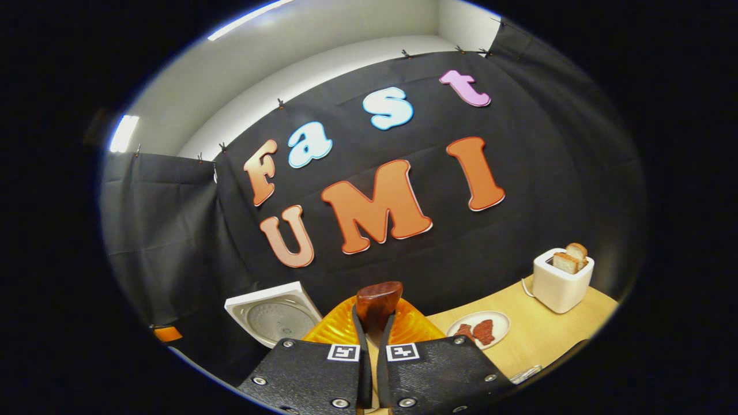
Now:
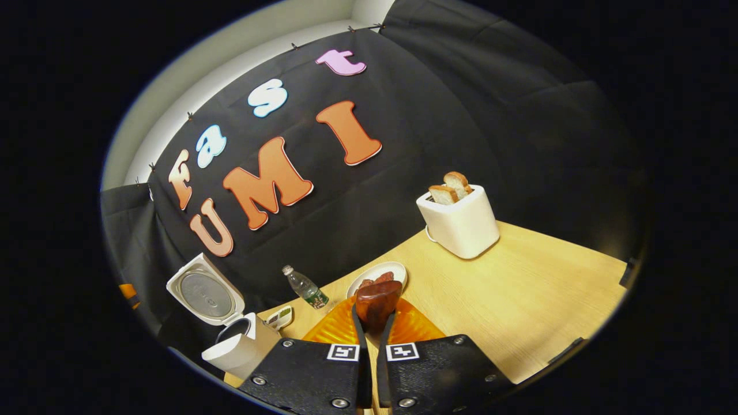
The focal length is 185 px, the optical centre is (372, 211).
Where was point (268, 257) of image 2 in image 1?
[354, 282]
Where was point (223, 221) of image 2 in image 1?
[309, 234]
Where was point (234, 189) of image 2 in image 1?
[336, 205]
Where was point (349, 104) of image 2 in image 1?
[480, 141]
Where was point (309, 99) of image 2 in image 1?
[437, 123]
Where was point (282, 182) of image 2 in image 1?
[398, 212]
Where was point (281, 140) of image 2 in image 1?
[405, 164]
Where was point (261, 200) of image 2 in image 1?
[367, 225]
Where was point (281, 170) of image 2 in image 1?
[400, 199]
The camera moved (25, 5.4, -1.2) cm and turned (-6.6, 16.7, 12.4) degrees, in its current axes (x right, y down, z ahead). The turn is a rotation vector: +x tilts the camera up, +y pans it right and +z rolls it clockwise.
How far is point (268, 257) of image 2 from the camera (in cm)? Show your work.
Match in image 1: (354, 282)
Lens distortion: too large to triangulate
Depth ≈ 72.5 cm
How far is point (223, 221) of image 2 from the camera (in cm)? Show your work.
Match in image 1: (309, 234)
Lens distortion: too large to triangulate
Depth ≈ 67.0 cm
